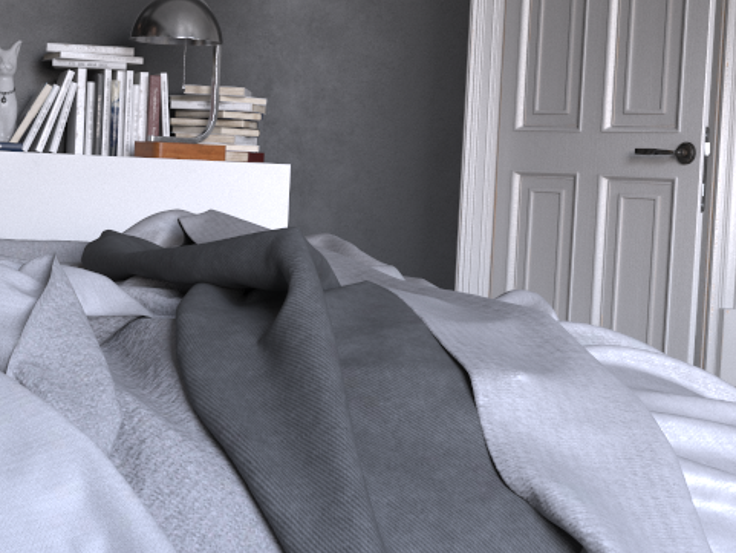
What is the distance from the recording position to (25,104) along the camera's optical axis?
16.4 ft

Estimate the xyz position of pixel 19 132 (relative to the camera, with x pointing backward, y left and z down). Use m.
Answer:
(-4.63, 1.21, -0.50)

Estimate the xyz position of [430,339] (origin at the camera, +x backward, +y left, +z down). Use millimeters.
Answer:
(-1606, -73, 73)

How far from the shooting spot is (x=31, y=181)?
4383mm

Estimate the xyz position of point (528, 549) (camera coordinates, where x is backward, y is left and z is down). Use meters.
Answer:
(-1.37, -0.16, 0.27)

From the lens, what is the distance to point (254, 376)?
148cm

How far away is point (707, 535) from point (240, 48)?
406 centimetres

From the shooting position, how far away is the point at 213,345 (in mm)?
1530

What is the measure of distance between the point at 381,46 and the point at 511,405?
4119mm

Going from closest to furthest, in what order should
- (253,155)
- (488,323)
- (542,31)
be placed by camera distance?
(488,323) → (253,155) → (542,31)

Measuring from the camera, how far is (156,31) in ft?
14.7

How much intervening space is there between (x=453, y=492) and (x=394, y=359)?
0.66 ft

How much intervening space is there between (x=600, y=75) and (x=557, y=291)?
86 cm

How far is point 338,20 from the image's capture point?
5383mm

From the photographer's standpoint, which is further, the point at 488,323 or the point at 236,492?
the point at 488,323

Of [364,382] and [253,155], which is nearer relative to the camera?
[364,382]

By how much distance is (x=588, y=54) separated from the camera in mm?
5236

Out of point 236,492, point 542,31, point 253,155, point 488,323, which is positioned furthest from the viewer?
point 542,31

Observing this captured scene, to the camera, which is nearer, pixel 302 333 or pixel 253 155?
pixel 302 333

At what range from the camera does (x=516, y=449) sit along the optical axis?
4.69 ft

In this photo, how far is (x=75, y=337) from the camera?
146 cm

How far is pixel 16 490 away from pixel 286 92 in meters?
4.18

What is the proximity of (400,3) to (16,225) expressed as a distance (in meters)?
1.93
